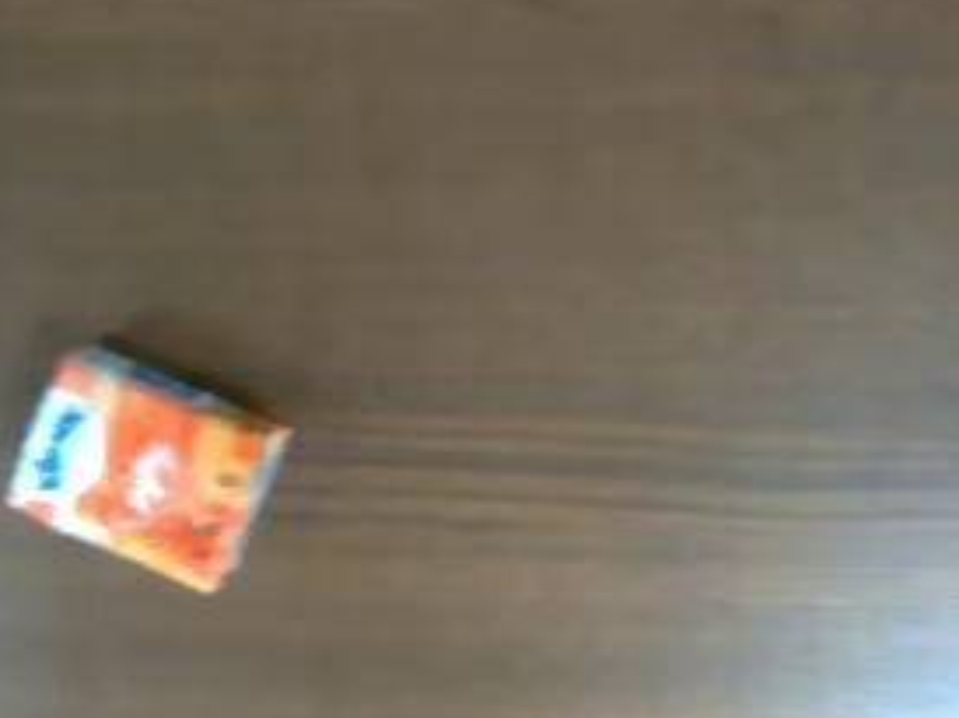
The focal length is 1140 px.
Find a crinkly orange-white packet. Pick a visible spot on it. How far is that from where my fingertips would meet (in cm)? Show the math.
Where the fingertips would meet: pixel (460, 628), depth ≈ 9.5 cm
Crinkly orange-white packet: pixel (148, 460), depth ≈ 35.5 cm
Ahead = object depth − fingertip depth = 35.5 − 9.5 = 26.0 cm
Right of the fingertips ≈ -9.8 cm
Down from the fingertips ≈ 4.3 cm
Straight-line distance = √(ahead² + right² + down²) = √(26.0² + (-9.8)² + 4.3²) = 28.1 cm
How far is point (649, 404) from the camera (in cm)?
37.1
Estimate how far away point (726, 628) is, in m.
0.368
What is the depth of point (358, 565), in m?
0.378
